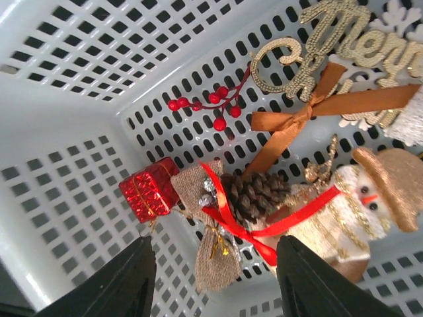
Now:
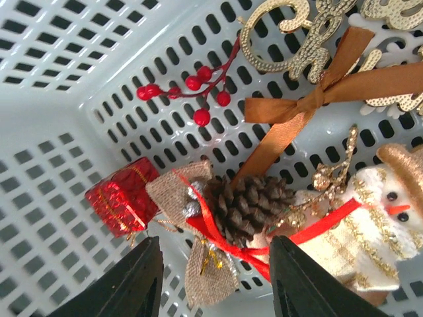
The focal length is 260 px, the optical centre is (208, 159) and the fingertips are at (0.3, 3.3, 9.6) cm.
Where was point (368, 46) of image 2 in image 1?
[343, 77]
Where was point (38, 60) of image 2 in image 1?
[99, 75]
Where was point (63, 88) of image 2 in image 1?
[108, 98]
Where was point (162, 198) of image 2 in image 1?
[182, 190]
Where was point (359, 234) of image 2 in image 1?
[340, 219]
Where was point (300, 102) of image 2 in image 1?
[294, 116]
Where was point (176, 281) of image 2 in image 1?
[186, 268]
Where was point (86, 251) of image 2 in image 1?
[117, 231]
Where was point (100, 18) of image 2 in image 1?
[149, 47]
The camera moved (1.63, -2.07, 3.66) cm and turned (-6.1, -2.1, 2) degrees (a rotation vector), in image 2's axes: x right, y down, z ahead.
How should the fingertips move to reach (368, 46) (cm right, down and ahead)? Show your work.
In image 1: (343, 77)
Lens distortion: small
Without the rotation = (343, 77) rotated by (6.1, 2.1, -2) degrees = (358, 38)
Shift in x = 358 - 368 = -10 px
Pixels from centre = 358 - 208 = 150 px
Depth = (focal length * move right - pixels from centre * move ahead) / shift = (260 * 1.63 - 150 * 3.66) / (-10) = (423.8 - 549) / (-10) = -125.2 / (-10) = 12.5 cm
Right of the camera = (x - centre x) * depth / focal length = (368 - 208) * 12.5 / 260 = 7.7 cm
Down from the camera = (y - centre y) * depth / focal length = (46 - 159) * 12.5 / 260 = -5.4 cm
Offset = (right, down, depth) - fingertips = (7.7, -5.4, 12.5) - (0.3, 3.3, 9.6) = (7.4, -8.7, 2.9) cm
Between the fingers? no
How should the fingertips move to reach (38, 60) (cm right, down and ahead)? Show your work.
In image 1: (99, 75)
Lens distortion: small
Without the rotation = (99, 75) rotated by (6.1, 2.1, -2) degrees = (103, 49)
Shift in x = 103 - 38 = 65 px
Pixels from centre = 103 - 208 = -105 px
Depth = (focal length * move right - pixels from centre * move ahead) / shift = (260 * 1.63 - (-105) * 3.66) / 65 = (423.8 - (-384.3)) / 65 = 808.1 / 65 = 12.4 cm
Right of the camera: about -8.3 cm
Down from the camera: about -4.8 cm
Offset = (right, down, depth) - fingertips = (-8.3, -4.8, 12.4) - (0.3, 3.3, 9.6) = (-8.6, -8.1, 2.8) cm
Between the fingers? no
